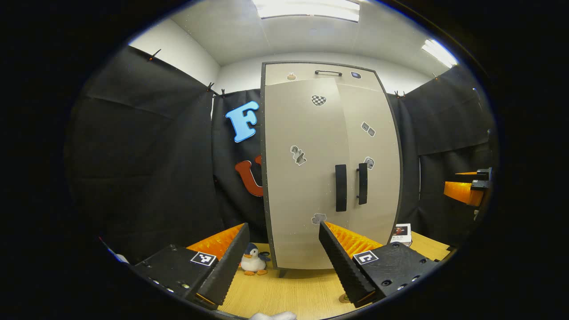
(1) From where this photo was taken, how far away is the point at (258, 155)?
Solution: 1.011 metres.
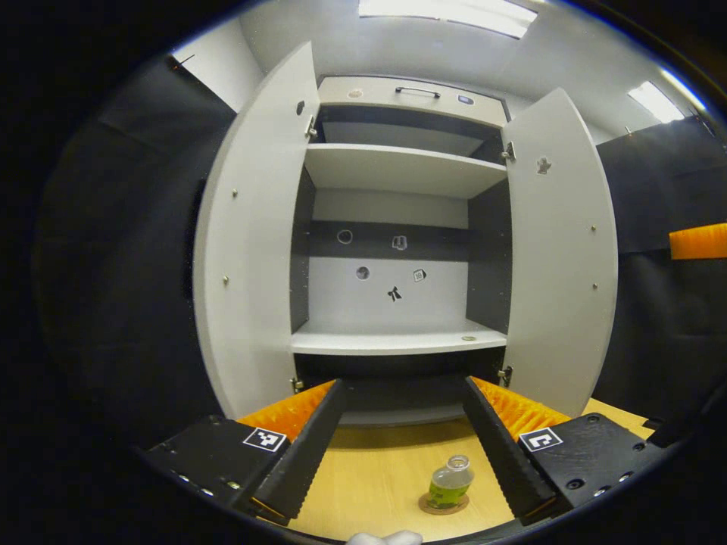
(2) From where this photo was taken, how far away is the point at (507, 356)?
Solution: 0.427 metres.
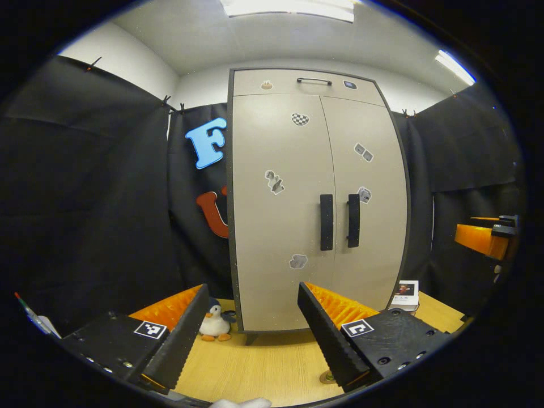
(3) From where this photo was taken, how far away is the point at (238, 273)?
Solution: 0.437 metres.
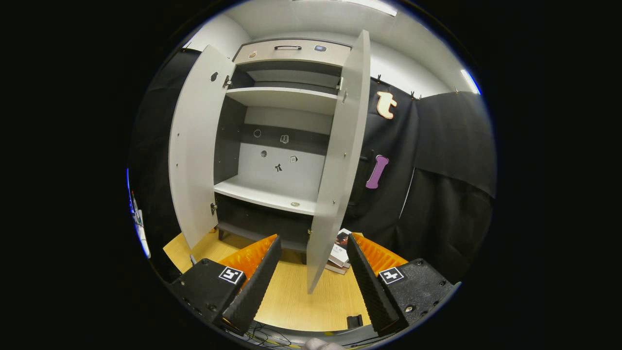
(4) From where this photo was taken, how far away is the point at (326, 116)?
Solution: 0.679 metres.
